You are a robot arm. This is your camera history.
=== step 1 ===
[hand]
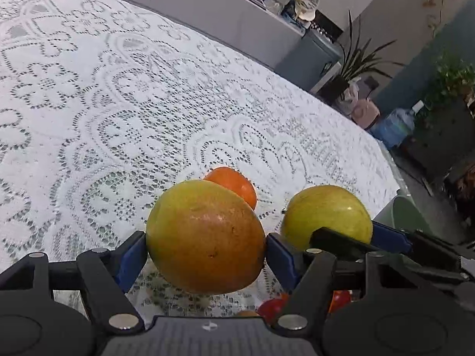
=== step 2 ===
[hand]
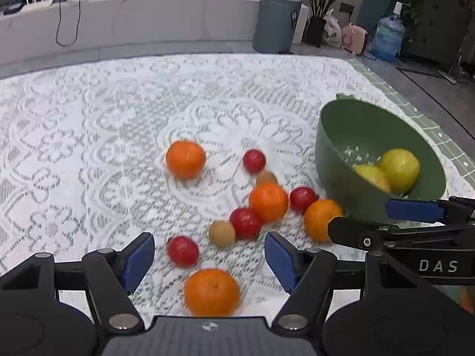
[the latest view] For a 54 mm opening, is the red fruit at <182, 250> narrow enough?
Yes.

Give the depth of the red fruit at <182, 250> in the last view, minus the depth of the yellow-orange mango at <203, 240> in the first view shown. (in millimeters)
134 mm.

